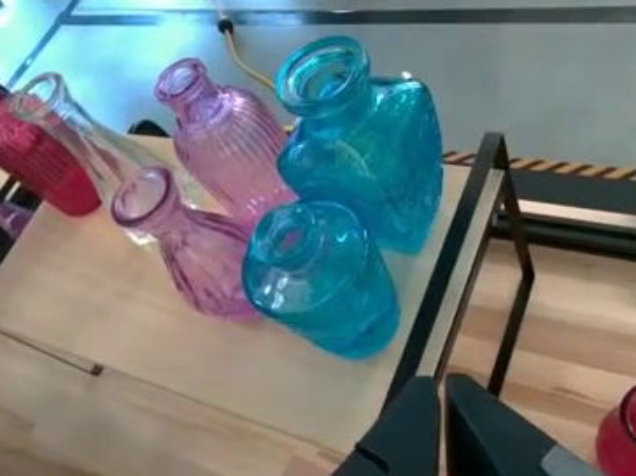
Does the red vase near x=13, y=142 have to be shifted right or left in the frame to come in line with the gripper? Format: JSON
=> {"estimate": "right"}
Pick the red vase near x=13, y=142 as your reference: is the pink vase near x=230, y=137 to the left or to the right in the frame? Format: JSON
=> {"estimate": "right"}
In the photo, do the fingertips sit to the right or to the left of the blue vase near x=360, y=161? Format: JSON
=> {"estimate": "right"}
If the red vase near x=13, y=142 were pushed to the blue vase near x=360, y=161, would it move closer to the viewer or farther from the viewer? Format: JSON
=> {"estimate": "closer"}
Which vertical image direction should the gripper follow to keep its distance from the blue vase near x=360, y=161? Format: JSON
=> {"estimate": "down"}
